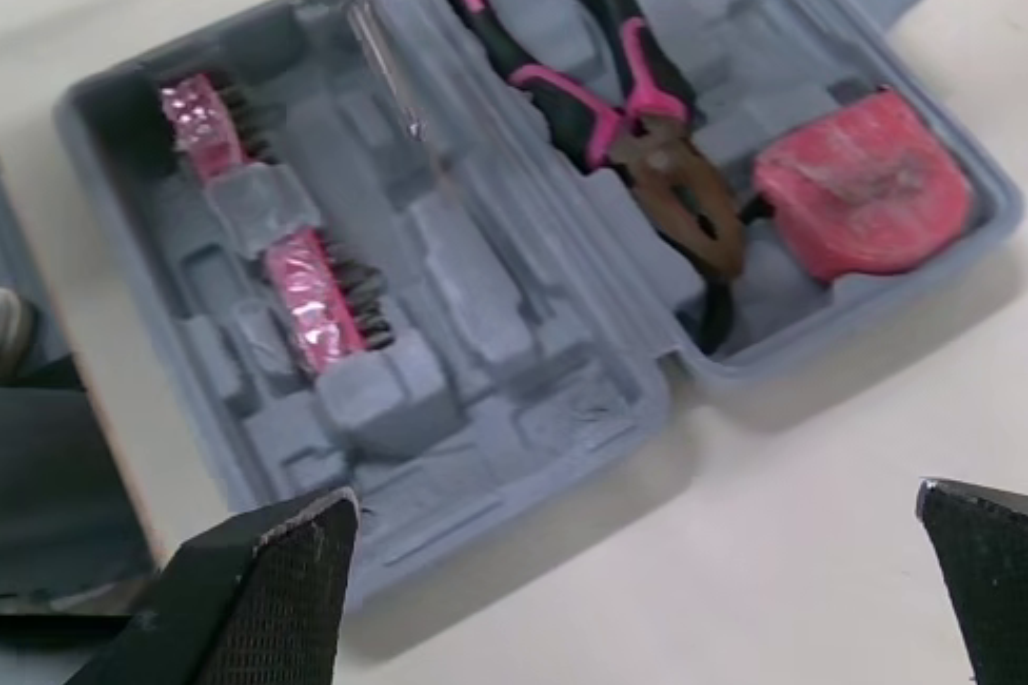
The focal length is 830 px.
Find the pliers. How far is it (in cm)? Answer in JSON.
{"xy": [641, 138], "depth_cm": 26.4}
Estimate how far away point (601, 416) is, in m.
0.23
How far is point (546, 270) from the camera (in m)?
0.25
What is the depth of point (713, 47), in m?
0.28
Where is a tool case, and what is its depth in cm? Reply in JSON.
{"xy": [538, 302], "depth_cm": 24.5}
